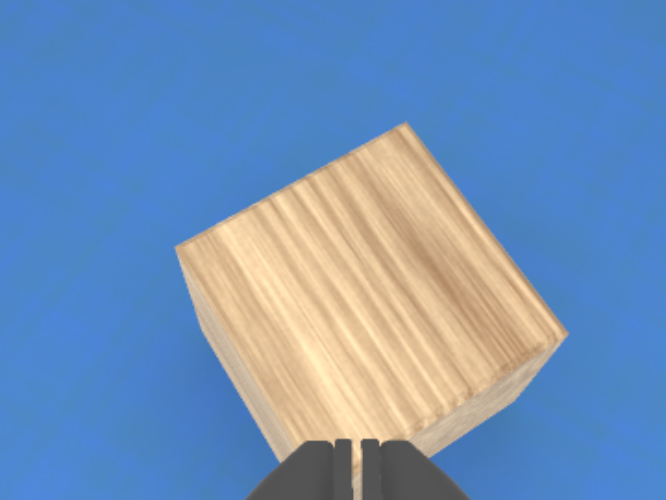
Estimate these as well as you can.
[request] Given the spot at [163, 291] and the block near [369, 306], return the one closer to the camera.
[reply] block near [369, 306]
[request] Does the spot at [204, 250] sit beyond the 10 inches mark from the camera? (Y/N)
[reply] N
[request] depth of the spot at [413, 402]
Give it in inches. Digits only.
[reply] 5.6
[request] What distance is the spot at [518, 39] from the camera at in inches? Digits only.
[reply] 8.9
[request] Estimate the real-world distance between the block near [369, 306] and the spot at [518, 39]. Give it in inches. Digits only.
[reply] 4.2
